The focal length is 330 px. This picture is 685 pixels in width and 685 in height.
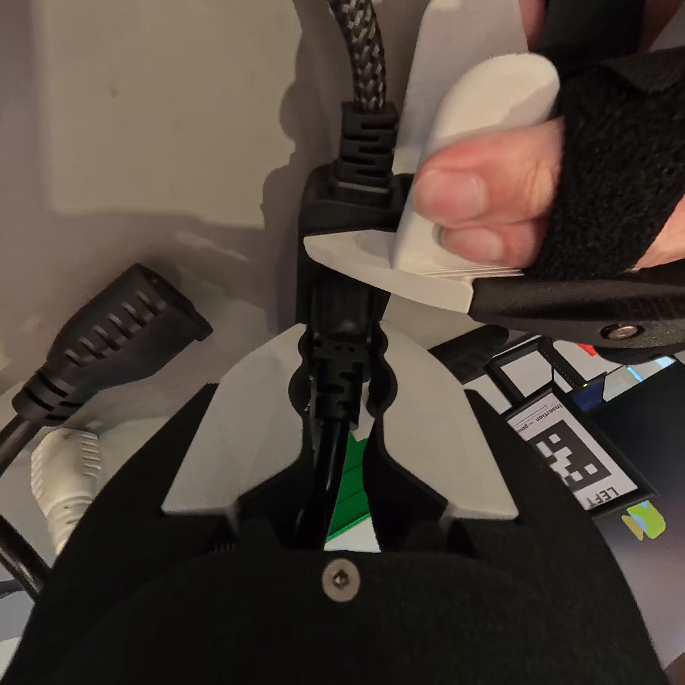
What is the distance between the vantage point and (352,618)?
44 millimetres

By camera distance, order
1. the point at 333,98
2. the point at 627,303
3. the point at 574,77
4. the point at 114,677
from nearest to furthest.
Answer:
the point at 114,677
the point at 574,77
the point at 627,303
the point at 333,98

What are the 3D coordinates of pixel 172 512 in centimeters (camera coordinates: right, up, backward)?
(-3.2, -3.2, -6.1)

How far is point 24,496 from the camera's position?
0.657ft

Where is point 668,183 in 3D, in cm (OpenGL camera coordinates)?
(5.7, 2.7, -5.7)

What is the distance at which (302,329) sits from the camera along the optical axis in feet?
0.396

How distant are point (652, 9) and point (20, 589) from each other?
1.888 feet

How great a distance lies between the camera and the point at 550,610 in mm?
45

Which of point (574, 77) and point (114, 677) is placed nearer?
point (114, 677)

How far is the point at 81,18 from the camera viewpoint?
7.2 centimetres

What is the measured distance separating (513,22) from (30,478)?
11.53 inches

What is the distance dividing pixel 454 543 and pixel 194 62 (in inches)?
5.01

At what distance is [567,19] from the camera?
0.267ft

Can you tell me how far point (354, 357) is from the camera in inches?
4.56

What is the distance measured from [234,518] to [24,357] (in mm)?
125

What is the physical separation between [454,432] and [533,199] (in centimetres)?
5.3

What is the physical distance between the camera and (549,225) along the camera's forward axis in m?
0.069

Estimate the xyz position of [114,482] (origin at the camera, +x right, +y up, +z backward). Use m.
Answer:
(-0.046, -0.029, -0.066)

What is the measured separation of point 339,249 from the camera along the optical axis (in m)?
0.106

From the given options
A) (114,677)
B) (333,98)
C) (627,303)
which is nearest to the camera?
(114,677)

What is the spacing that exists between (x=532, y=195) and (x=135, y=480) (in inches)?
3.88

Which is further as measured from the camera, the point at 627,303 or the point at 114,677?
the point at 627,303

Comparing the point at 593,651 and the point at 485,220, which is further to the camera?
the point at 485,220
